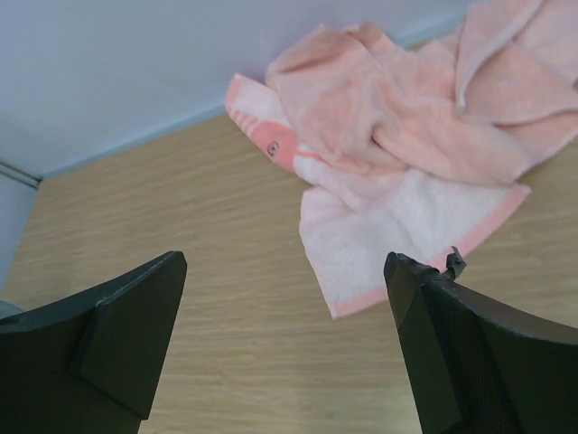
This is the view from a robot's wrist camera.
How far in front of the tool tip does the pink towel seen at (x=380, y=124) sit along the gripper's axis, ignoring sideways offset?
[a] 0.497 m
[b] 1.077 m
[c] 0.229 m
c

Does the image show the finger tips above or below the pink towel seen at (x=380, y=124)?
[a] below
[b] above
a

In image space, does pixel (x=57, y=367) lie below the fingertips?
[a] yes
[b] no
a

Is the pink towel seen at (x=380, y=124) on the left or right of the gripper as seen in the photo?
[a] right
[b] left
a

